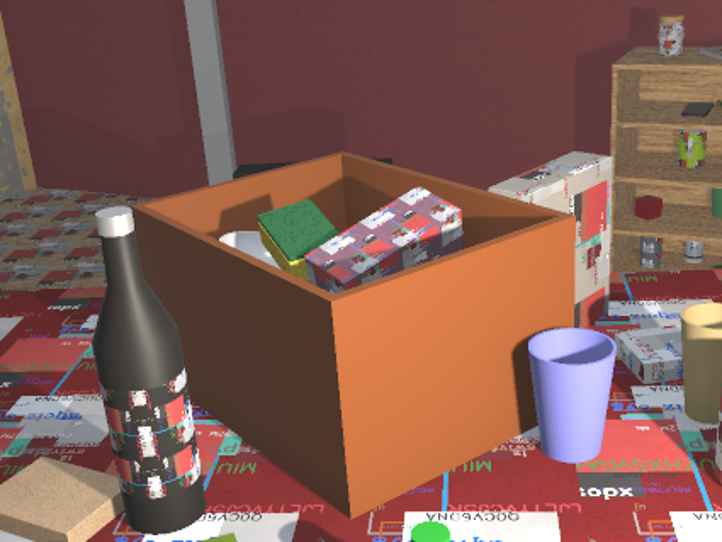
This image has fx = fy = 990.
The camera's distance to the point at column 33, row 478 comes out to 98.0 centimeters.
Measured from the camera, the point at column 699, row 400 is 101.6 centimeters away.
Judging by eye, the box at column 651, row 354 is 112.0 centimeters from the camera.
The vector from the point at column 33, row 478 to the box at column 651, row 354 has a length of 67.8 centimeters.
Relative to the camera, the point at column 503, row 422 sits at a depth of 100.9 centimeters.
The point at column 624, row 344 has a depth from the camera of 115.4 centimeters.
Seen from the camera, the sponge at column 294, row 235 lies at a depth of 107.1 centimeters.
